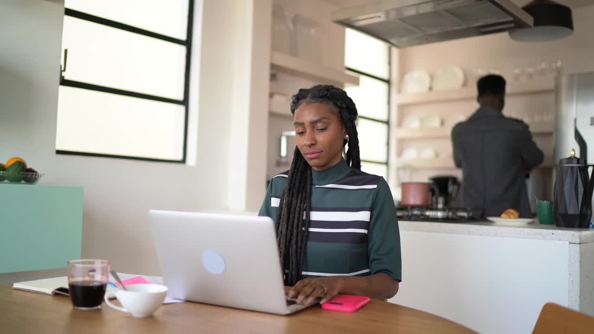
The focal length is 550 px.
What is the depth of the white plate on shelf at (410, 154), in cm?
582.0
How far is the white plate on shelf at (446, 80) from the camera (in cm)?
560.5
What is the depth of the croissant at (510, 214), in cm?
233.0
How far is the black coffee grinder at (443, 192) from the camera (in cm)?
519.9
